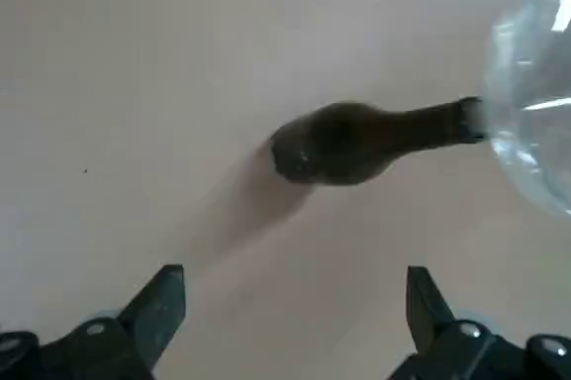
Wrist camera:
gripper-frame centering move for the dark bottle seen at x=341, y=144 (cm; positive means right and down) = 2.6, -2.9
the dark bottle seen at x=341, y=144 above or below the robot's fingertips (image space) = above
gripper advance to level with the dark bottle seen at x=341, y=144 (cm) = 19.4
